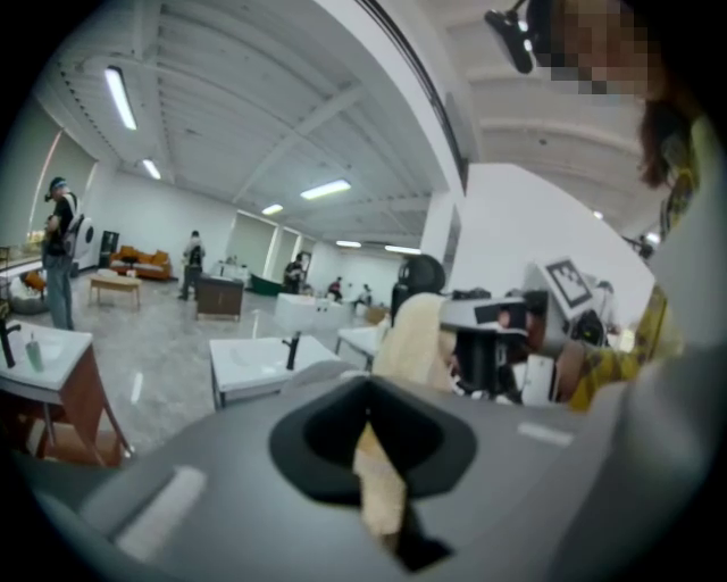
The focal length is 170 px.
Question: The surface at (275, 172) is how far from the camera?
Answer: 100.1 inches

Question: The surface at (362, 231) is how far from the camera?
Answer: 192.7 inches

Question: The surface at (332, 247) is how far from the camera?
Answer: 217.6 inches

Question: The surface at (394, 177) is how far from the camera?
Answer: 86.3 inches

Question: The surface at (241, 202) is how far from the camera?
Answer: 151.2 inches

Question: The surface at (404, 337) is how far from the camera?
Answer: 6.9 inches

